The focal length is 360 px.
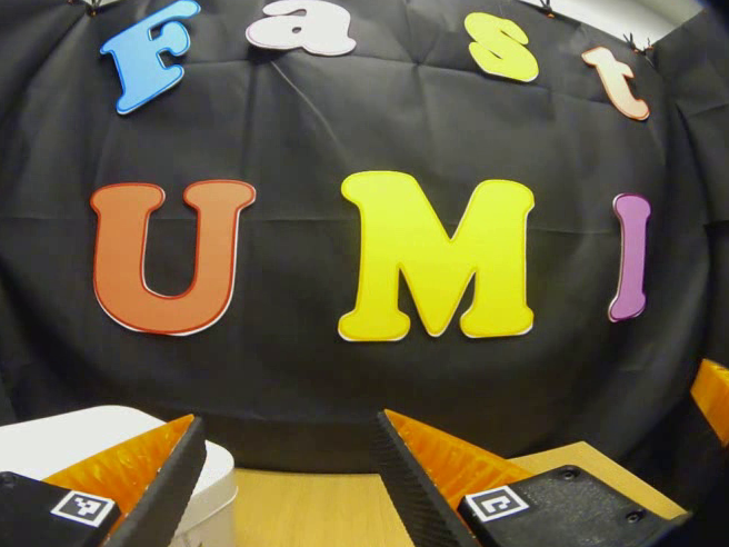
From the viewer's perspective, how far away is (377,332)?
1.802 ft

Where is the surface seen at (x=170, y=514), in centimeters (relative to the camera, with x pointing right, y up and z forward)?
(-5.6, -8.8, 7.5)

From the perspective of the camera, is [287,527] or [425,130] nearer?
[287,527]

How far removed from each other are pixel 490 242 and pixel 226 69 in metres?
0.63

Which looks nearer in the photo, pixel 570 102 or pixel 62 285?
pixel 62 285

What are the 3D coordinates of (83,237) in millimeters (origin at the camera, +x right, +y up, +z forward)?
(-503, 77, 496)

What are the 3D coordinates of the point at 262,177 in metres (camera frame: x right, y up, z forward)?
(-0.166, 0.185, 0.558)

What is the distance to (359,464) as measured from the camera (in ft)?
1.86

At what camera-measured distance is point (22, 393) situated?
437 millimetres

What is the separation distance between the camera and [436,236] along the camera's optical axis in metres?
0.56

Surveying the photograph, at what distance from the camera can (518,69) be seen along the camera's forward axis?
0.61 m

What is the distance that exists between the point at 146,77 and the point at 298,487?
99.4 centimetres

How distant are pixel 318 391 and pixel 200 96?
0.66 meters

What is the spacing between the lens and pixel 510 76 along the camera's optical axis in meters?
0.61

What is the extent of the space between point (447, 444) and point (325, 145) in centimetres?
56.2

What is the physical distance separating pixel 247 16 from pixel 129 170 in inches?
19.67

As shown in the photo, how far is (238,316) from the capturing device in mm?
535

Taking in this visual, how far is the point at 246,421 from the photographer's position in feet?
1.73

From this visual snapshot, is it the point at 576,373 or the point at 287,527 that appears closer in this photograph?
the point at 287,527

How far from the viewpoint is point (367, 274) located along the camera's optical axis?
1.809ft

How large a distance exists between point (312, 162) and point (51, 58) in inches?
30.51
